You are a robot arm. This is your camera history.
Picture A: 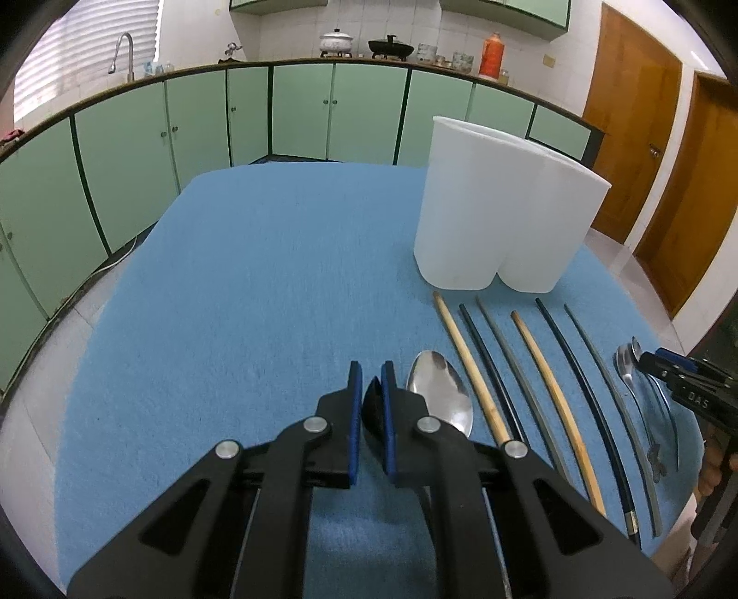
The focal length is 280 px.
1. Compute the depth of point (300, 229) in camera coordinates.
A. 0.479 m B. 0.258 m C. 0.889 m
B.
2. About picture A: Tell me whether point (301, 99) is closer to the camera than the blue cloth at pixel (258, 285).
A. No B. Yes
A.
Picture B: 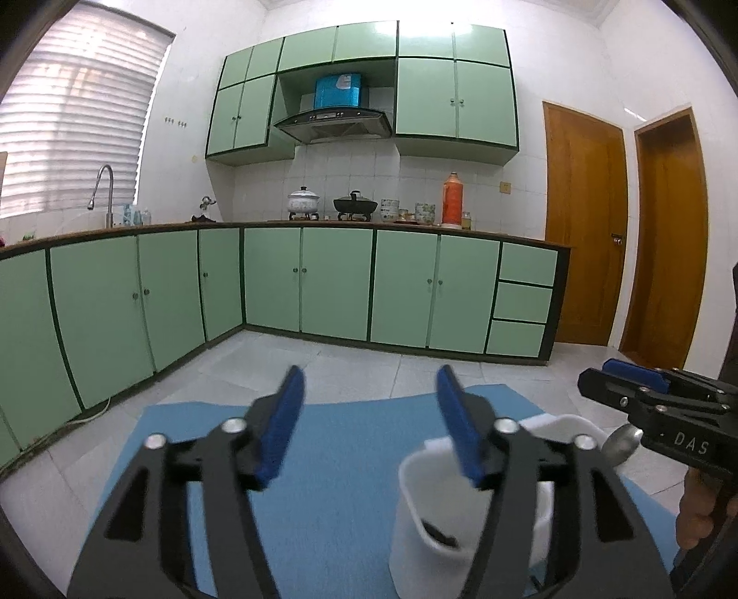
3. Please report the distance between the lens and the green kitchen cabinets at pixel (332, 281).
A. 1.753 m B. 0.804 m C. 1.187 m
A.
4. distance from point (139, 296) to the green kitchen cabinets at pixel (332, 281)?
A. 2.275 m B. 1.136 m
B.
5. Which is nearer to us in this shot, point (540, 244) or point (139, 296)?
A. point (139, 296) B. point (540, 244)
A.
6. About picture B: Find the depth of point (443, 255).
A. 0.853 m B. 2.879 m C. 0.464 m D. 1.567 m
D.
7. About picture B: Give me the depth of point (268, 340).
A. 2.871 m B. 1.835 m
B.
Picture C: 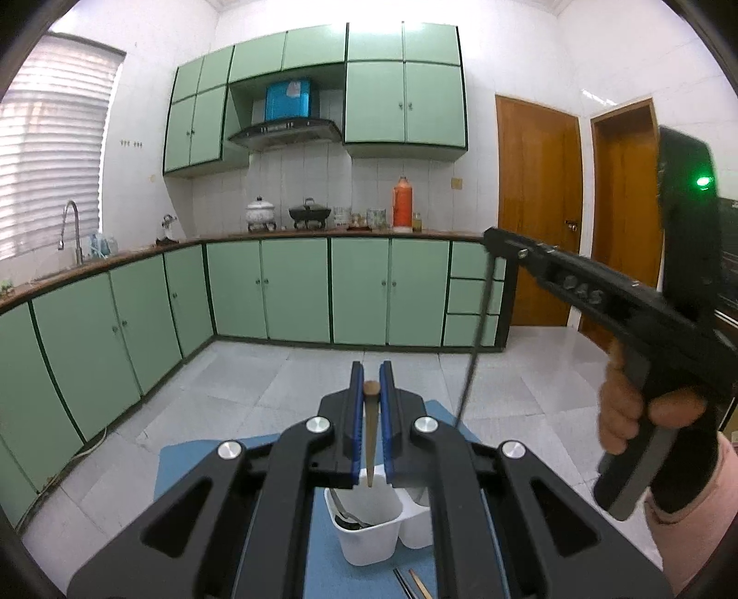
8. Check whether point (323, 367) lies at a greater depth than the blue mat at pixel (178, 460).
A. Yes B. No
A.
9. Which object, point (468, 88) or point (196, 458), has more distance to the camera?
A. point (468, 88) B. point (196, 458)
A.
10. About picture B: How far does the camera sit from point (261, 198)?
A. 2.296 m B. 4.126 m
A.
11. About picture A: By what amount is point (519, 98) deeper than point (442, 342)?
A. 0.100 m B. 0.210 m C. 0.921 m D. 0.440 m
C.
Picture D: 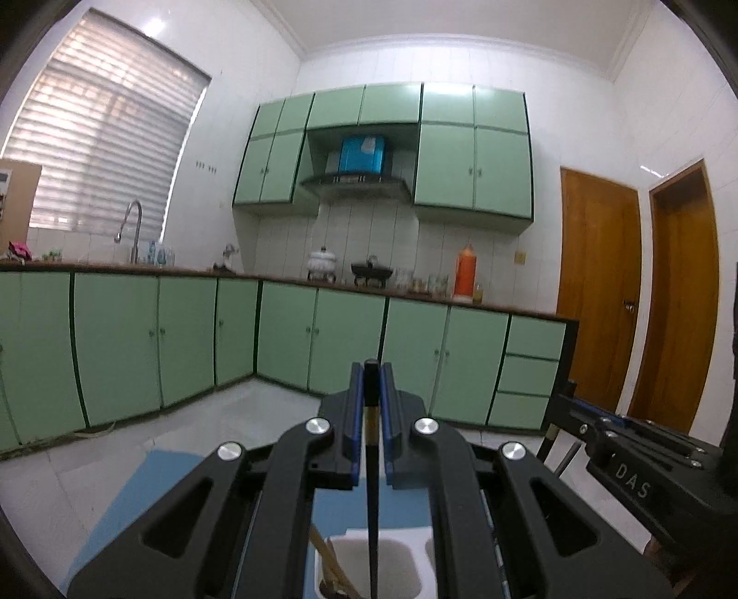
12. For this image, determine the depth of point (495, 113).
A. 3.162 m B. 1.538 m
B.
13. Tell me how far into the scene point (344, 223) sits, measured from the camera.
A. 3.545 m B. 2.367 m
B.
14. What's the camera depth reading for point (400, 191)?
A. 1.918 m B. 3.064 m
A.
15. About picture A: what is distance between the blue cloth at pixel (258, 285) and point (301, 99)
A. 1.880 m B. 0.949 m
A.
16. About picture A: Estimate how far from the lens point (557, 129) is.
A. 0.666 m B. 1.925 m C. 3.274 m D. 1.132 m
D.
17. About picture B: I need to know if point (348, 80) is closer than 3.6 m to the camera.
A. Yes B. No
A.
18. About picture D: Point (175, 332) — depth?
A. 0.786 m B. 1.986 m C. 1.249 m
C.
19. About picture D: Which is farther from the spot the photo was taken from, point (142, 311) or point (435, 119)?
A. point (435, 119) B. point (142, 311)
A.
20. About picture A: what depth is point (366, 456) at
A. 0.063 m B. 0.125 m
B.
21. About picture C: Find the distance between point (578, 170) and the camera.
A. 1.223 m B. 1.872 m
B.
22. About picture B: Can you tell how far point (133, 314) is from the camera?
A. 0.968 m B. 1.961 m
A.
